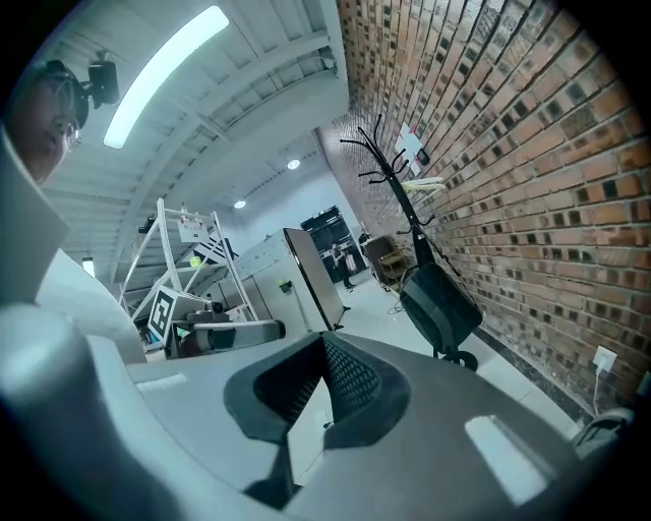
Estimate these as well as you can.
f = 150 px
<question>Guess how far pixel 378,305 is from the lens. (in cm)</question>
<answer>~251.9 cm</answer>
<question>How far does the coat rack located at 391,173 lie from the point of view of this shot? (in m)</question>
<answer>~0.742 m</answer>
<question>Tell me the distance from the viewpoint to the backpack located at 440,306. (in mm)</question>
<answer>~596 mm</answer>
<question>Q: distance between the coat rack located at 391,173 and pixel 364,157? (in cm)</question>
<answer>~136.5 cm</answer>
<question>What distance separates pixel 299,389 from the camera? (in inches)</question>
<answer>~3.0 in</answer>
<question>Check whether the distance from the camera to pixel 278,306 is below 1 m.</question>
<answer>No</answer>
